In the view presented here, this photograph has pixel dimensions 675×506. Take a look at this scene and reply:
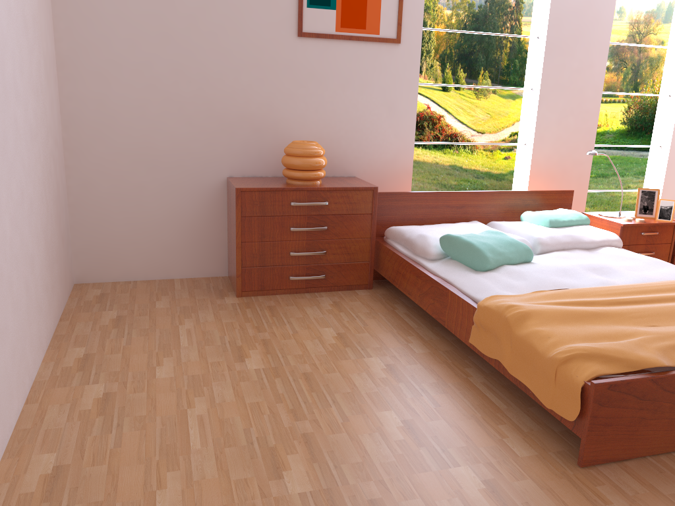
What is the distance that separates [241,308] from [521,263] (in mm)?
1485

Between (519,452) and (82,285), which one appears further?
(82,285)

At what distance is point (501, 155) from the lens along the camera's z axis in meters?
6.21

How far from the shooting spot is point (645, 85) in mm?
6009

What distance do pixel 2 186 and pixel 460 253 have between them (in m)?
2.01

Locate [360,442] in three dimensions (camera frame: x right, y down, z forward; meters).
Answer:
(0.08, 0.63, 1.95)

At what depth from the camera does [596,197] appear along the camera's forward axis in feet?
20.8

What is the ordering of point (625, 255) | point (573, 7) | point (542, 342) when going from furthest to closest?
point (573, 7) > point (625, 255) > point (542, 342)

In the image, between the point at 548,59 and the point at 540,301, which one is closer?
the point at 540,301

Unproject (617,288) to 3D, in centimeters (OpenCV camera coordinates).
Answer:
(123, 15, 256)

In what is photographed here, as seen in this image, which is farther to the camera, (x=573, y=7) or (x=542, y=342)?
(x=573, y=7)

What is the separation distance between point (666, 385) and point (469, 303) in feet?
2.70

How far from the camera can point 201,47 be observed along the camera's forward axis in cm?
327

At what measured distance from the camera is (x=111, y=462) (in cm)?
179

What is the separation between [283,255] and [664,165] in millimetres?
3091

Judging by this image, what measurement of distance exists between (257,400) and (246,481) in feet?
1.55

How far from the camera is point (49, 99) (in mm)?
2859

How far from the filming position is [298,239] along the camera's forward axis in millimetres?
3303

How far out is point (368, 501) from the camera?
1666 millimetres

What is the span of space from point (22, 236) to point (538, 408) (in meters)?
2.04

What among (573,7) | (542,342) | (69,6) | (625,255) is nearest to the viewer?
(542,342)

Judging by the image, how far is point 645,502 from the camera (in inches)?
67.2

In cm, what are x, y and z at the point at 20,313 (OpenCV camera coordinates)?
(-114, 22, 211)
